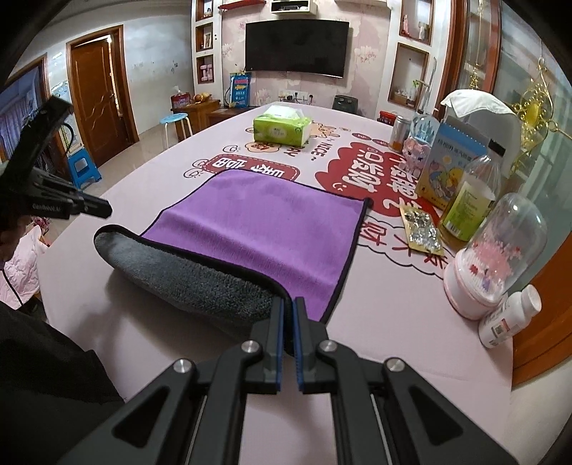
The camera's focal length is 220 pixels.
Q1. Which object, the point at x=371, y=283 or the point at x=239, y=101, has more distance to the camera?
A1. The point at x=239, y=101.

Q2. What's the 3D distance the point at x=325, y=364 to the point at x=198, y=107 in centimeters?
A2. About 264.4 cm.

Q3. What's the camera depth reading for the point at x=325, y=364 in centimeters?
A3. About 6.8 cm.

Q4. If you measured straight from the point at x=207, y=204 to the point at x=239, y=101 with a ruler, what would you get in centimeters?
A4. About 244.9 cm.

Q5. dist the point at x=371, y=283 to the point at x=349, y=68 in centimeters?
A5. About 220.5 cm.

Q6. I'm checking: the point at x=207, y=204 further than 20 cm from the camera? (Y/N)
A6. Y.

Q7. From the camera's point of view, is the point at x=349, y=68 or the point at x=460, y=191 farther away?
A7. The point at x=349, y=68.

